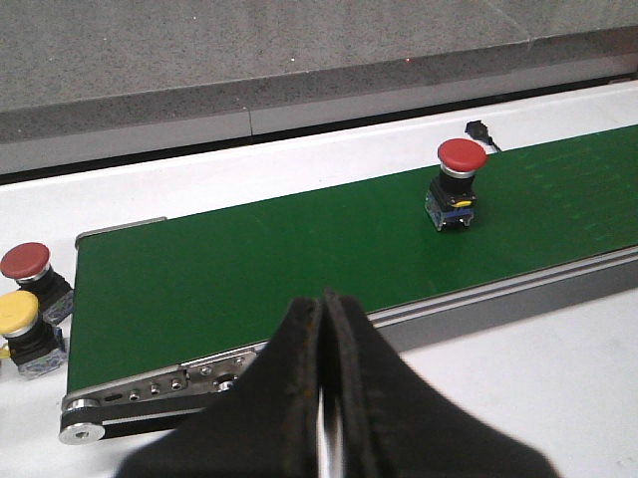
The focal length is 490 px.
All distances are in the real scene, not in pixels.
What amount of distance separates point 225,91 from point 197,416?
55.2cm

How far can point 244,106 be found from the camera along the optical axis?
60.1 centimetres

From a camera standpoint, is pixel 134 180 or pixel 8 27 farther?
pixel 8 27

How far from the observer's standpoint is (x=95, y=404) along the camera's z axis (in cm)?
33.0

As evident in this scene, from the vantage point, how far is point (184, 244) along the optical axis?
0.429m

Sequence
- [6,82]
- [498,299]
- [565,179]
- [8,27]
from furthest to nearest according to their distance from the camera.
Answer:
[8,27]
[6,82]
[565,179]
[498,299]

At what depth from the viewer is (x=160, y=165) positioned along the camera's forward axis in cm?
61.4

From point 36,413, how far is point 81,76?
37.6 centimetres

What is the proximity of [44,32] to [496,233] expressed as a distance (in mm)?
627

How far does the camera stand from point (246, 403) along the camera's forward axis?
0.068 meters

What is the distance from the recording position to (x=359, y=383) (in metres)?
0.076

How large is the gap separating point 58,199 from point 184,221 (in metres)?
0.217

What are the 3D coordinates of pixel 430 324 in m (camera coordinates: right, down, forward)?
(0.092, 0.088, 0.410)

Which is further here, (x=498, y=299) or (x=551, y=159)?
(x=551, y=159)

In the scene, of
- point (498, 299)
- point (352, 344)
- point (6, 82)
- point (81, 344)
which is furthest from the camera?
point (6, 82)

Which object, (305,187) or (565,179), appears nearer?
(565,179)

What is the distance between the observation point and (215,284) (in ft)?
1.310

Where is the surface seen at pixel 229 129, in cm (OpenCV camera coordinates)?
(-11.4, -11.3, 62.5)

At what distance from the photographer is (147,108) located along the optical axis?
0.571m

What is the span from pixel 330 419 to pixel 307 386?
0.040 m

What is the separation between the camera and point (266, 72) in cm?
58.7

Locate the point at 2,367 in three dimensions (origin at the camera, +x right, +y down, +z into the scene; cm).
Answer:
(-26.9, 12.7, 42.1)

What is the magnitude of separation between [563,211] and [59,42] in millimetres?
632
